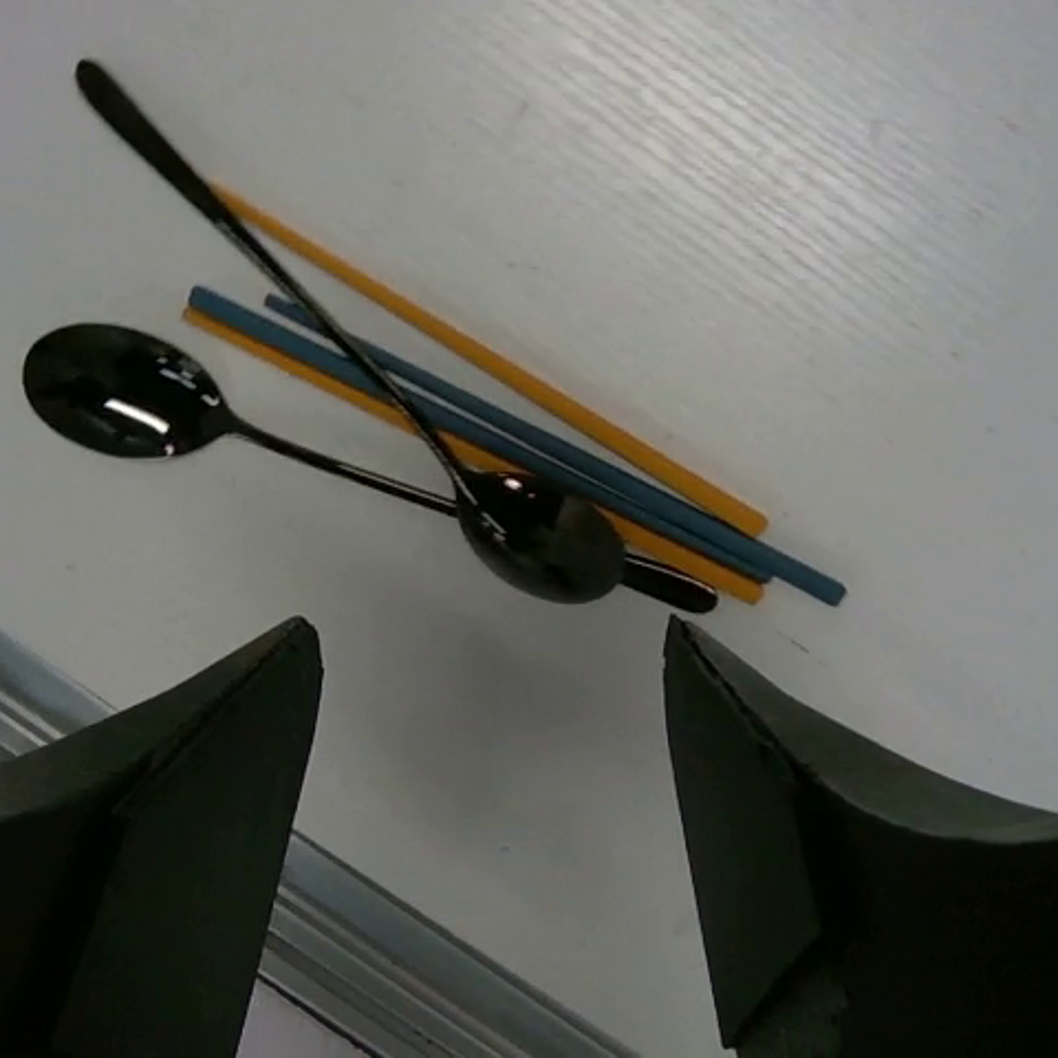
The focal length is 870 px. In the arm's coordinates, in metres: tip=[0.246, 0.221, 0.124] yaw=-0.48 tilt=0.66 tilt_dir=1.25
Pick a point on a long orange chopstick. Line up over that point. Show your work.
Long orange chopstick: at (490, 362)
Where the gripper would land: (550, 517)
Gap right in the picture ≈ -0.018 m
Gap up in the picture ≈ 0.044 m
Picture right, in the arm's axes = (cos(yaw), sin(yaw)) = (cos(-0.48), sin(-0.48)) = (0.887, -0.462)
Picture up, in the arm's axes = (-sin(yaw), cos(yaw)) = (0.462, 0.887)
Move = gap right × picture right + gap up × picture up = -0.018 × (0.887, -0.462) + 0.044 × (0.462, 0.887) = (0.004, 0.047) m
New position = tip + move = (0.246, 0.221) + (0.004, 0.047) = (0.250, 0.268) m
Distance to move = √(0.004² + 0.047²) = 0.047 m
Lined up already (within 0.02 m)? 0.047 ≥ 0.02, so no
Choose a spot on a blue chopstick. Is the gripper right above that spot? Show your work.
Blue chopstick: at (754, 560)
Where the gripper would land: (550, 517)
Gap right in the picture ≈ 0.059 m
Gap up in the picture ≈ -0.012 m
Picture right, in the arm's axes = (cos(yaw), sin(yaw)) = (cos(-0.48), sin(-0.48)) = (0.887, -0.462)
Picture up, in the arm's axes = (-sin(yaw), cos(yaw)) = (0.462, 0.887)
Move = gap right × picture right + gap up × picture up = 0.059 × (0.887, -0.462) + (-0.012) × (0.462, 0.887) = (0.047, -0.038) m
New position = tip + move = (0.246, 0.221) + (0.047, -0.038) = (0.293, 0.183) m
Distance to move = √(0.047² + (-0.038)²) = 0.060 m
Lined up (within 0.02 m)? 0.060 ≥ 0.02, so no
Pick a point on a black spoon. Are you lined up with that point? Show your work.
Black spoon: at (113, 386)
Where the gripper would land: (550, 517)
Gap right in the picture ≈ -0.124 m
Gap up in the picture ≈ 0.036 m
Picture right, in the arm's axes = (cos(yaw), sin(yaw)) = (cos(-0.48), sin(-0.48)) = (0.887, -0.462)
Picture up, in the arm's axes = (-sin(yaw), cos(yaw)) = (0.462, 0.887)
Move = gap right × picture right + gap up × picture up = -0.124 × (0.887, -0.462) + 0.036 × (0.462, 0.887) = (-0.093, 0.089) m
New position = tip + move = (0.246, 0.221) + (-0.093, 0.089) = (0.153, 0.310) m
Distance to move = √((-0.093)² + 0.089²) = 0.129 m
Lined up (within 0.02 m)? 0.129 ≥ 0.02, so no
